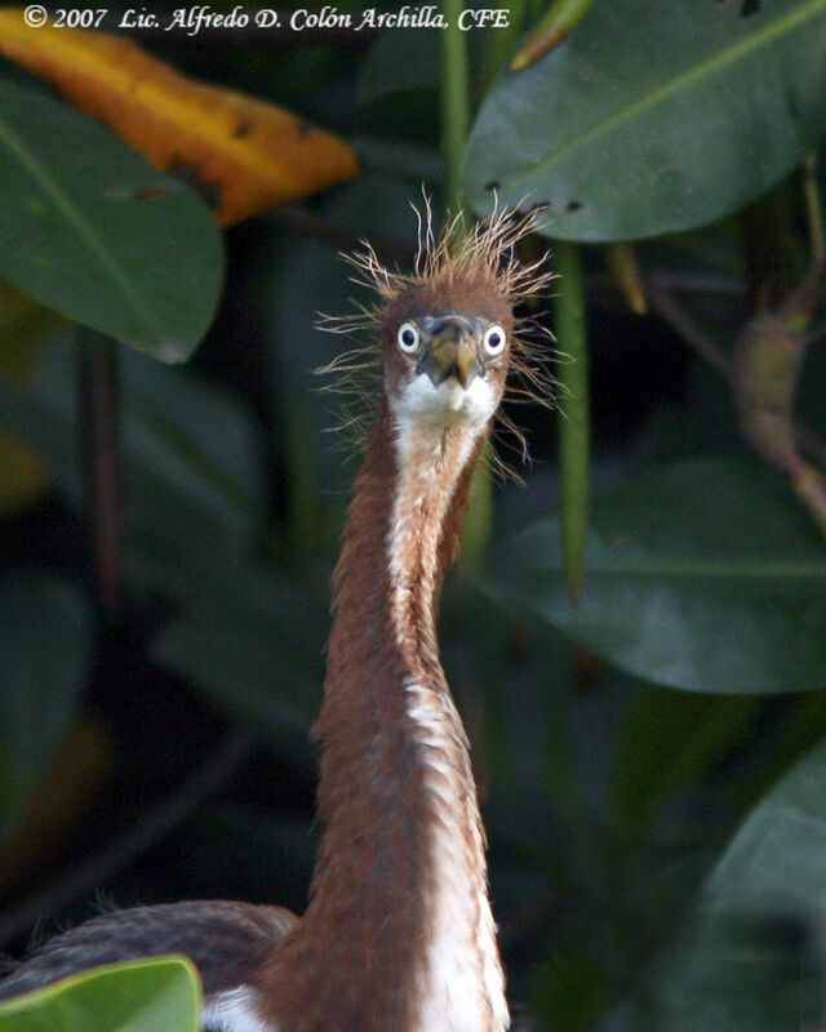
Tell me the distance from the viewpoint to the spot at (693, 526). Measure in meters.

around 0.694 meters

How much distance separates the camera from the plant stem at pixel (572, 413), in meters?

around 0.630 meters

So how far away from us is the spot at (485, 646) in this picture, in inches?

around 33.3 inches

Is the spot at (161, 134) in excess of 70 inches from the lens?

no

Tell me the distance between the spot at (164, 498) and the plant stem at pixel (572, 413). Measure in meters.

around 0.292 meters

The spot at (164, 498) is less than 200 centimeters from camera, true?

yes

